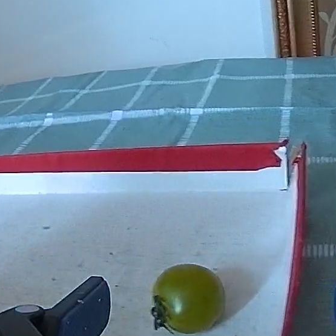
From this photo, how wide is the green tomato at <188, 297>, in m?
Around 0.035 meters, I'd say.
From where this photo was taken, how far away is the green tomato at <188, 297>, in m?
It's 0.206 meters away.
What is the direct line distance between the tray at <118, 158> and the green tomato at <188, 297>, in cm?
~15.6 centimeters
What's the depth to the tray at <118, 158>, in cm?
I'd say 33.1 centimeters.
